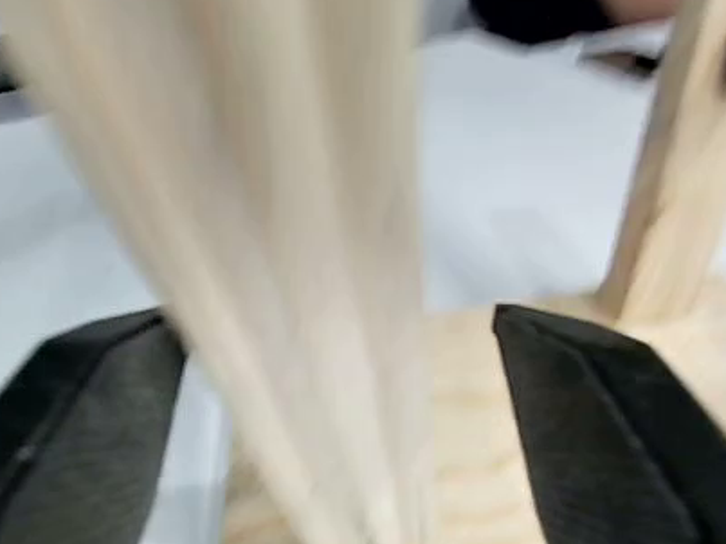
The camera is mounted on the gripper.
**How far does the surface at (x=602, y=426) lie from the point of view of this shot?**
about 65 mm

**How far does the surface at (x=108, y=377) lie from the point of view of this shot?**
about 66 mm

**How far does the surface at (x=233, y=512) lie from the point of view of this shot?**
about 179 mm

